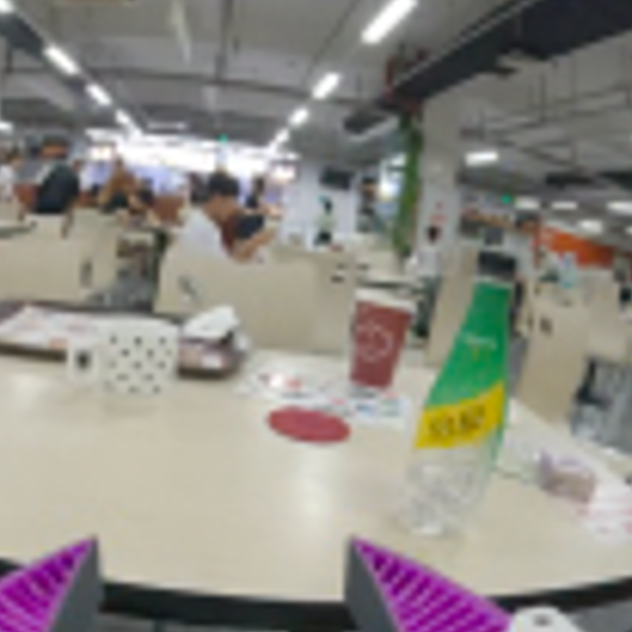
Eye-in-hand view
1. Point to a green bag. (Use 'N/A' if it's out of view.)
N/A
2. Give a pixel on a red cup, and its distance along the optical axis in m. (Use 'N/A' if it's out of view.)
x=383, y=346, 0.74 metres
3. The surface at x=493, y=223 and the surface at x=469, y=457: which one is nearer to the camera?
the surface at x=469, y=457
